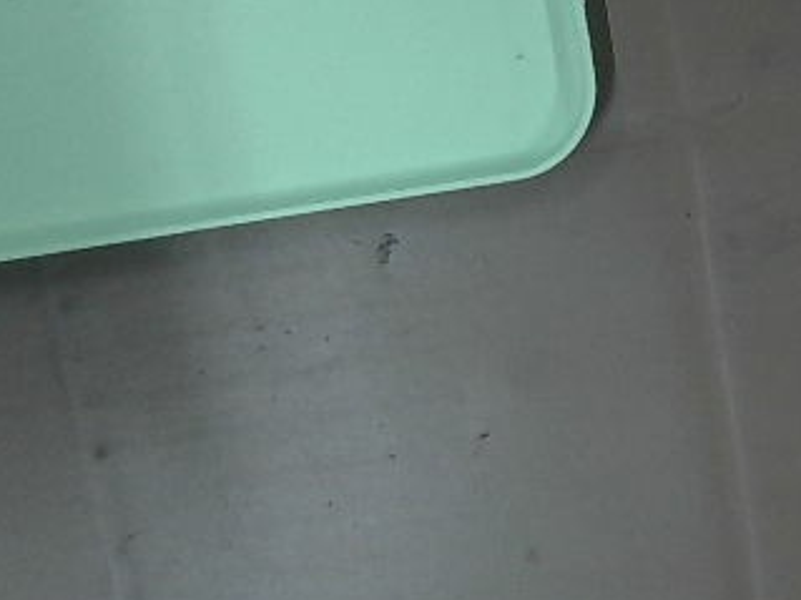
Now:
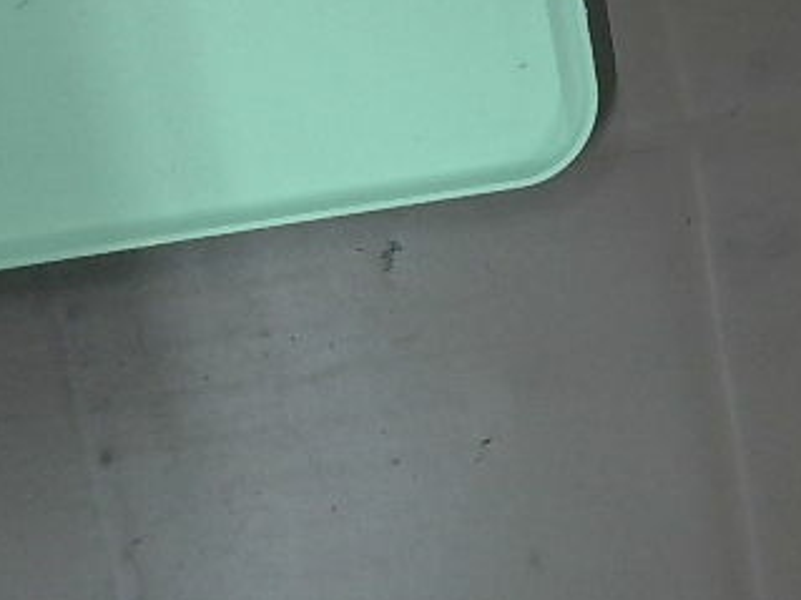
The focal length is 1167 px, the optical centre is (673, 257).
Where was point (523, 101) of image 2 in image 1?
[520, 93]
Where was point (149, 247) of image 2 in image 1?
[142, 240]
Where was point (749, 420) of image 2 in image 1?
[748, 414]
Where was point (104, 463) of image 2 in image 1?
[98, 458]
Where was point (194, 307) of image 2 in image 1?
[189, 301]
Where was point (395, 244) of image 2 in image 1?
[391, 237]
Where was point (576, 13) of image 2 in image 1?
[573, 4]
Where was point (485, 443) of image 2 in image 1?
[483, 437]
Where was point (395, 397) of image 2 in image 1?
[392, 392]
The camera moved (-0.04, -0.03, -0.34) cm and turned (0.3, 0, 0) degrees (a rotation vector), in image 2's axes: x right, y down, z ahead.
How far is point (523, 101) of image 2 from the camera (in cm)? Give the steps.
Same point in image 1: (520, 93)
Lens distortion: small
Corrected for the turn = (520, 93) rotated by (-0.3, 0, 0) degrees = (520, 99)
Shift in x = 520 − 523 = -3 px, too small to triangulate
Estimated depth ≈ 44.0 cm
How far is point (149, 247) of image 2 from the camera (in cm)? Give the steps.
Same point in image 1: (142, 240)
Lens distortion: small
Corrected for the turn = (142, 240) rotated by (-0.3, 0, 0) degrees = (142, 246)
Shift in x = 142 − 149 = -7 px, too small to triangulate
Estimated depth ≈ 44.4 cm
